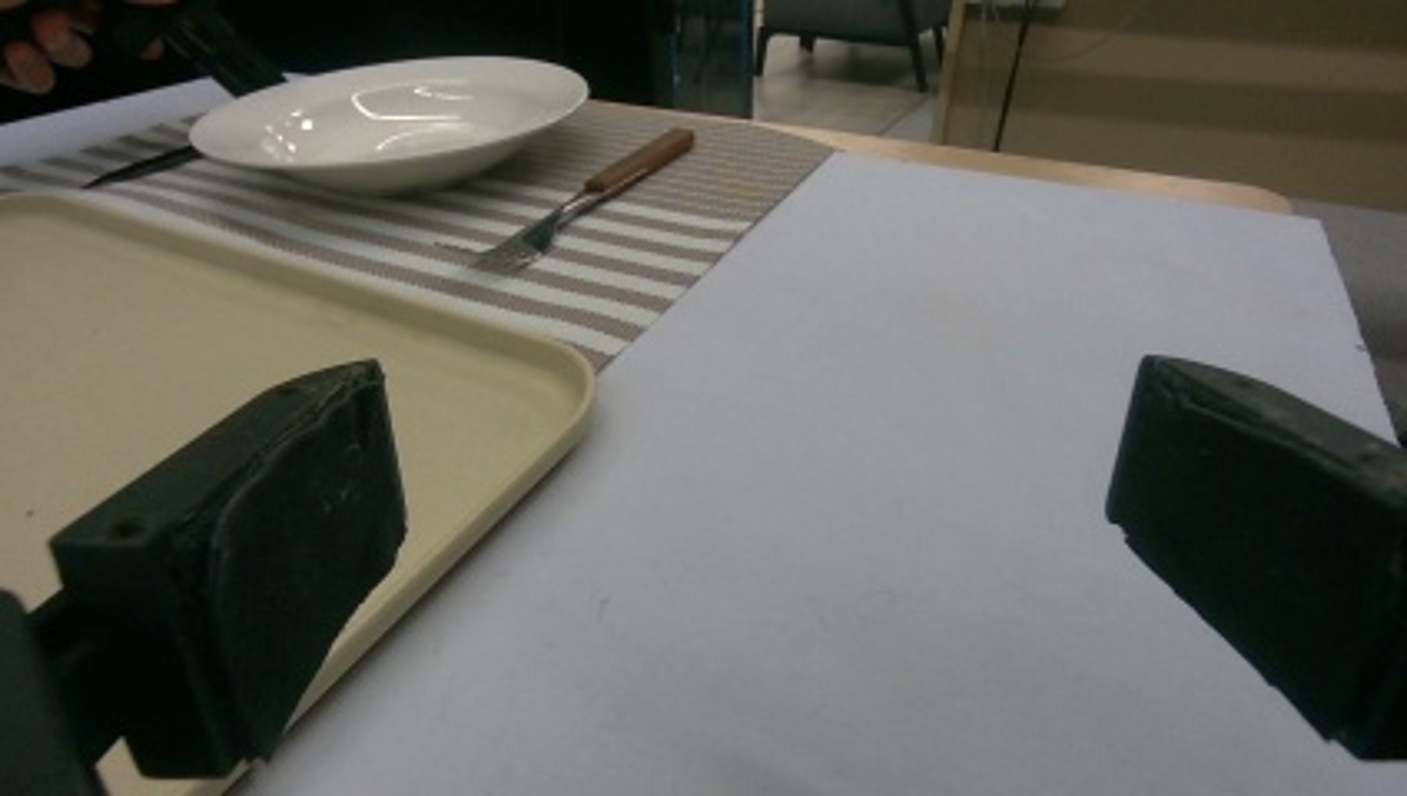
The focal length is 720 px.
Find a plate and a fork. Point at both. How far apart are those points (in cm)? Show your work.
Plate: pixel (389, 117), depth: about 46.7 cm
Fork: pixel (582, 200), depth: about 36.7 cm
Offset across the image: about 16.4 cm
Depth offset = 46.7 - 36.7 = 10.0 cm
Total distance = sqrt(offset across the image^2 + depth offset^2) = sqrt(16.4^2 + 10.0^2) = 19.2 cm
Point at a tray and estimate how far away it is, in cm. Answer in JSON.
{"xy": [200, 316], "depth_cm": 28.6}
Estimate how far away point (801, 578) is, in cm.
18.0
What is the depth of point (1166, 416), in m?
0.079
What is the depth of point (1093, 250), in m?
0.318
